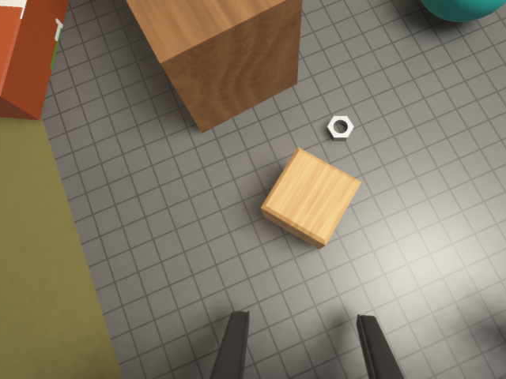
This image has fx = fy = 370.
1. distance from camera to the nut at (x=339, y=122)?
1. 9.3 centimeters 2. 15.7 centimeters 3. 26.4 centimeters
2
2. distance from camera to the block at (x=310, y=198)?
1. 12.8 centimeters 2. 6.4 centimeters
1
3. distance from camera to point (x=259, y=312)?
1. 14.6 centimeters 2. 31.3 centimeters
1
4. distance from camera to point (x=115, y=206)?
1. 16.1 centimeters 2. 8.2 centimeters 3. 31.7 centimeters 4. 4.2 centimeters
1
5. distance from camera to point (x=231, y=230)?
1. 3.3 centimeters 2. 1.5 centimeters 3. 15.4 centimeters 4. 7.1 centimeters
3
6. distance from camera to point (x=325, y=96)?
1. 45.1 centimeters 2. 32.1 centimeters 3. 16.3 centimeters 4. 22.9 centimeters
3
